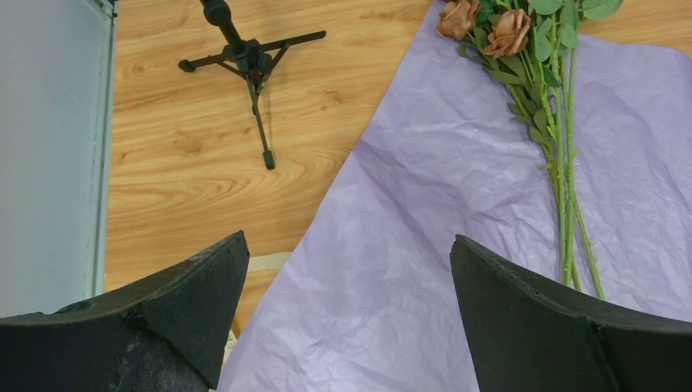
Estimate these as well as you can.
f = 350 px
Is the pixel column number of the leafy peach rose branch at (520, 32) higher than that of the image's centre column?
yes
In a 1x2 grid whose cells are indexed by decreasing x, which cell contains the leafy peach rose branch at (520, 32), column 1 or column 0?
column 0
